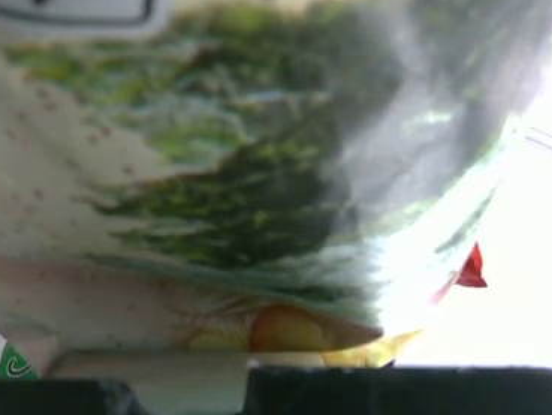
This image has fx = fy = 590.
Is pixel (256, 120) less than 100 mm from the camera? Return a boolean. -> true
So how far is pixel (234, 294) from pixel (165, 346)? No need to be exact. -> Measured point to point, pixel (234, 294) and pixel (165, 346) are 15 mm apart.
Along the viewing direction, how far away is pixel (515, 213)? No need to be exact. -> The distance from the camera to pixel (515, 213) is 920 mm.
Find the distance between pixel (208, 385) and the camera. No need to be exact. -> The distance between the camera and pixel (208, 385) comes out to 76 mm.
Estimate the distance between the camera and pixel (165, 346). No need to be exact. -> In this image, the depth of pixel (165, 346) is roughly 89 mm.
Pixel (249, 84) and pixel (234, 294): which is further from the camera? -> Of pixel (249, 84) and pixel (234, 294), the one sitting further away is pixel (234, 294).
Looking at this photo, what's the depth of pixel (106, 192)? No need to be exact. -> The camera is separated from pixel (106, 192) by 69 mm.
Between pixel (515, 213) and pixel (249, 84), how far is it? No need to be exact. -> Measured point to point, pixel (249, 84) and pixel (515, 213) are 934 mm apart.
